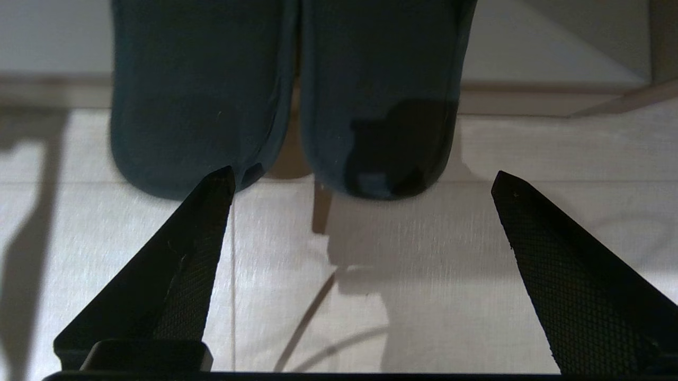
**Question:** How far does the camera sit from the point at <484, 124>, in m? Format: JSON
**Answer:** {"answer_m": 0.260}

**Question:** What's the z-distance of the point at <339, 224> from the camera, in m? Format: JSON
**Answer:** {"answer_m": 0.252}

**Question:** please estimate depth for the point at <501, 244>
I need it in m. Format: JSON
**Answer:** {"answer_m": 0.261}

**Question:** What depth would a depth sensor at the camera report for the point at <271, 245>, in m? Format: JSON
**Answer:** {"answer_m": 0.248}

